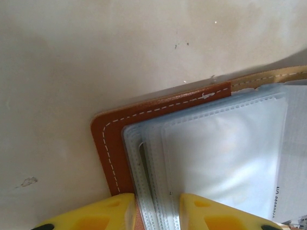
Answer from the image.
1. left/right + up/down from the gripper axis to the small scuff seen at (x=28, y=181)
A: 4.7 cm to the left, 1.9 cm up B: 4.7 cm to the right, 1.9 cm up
A
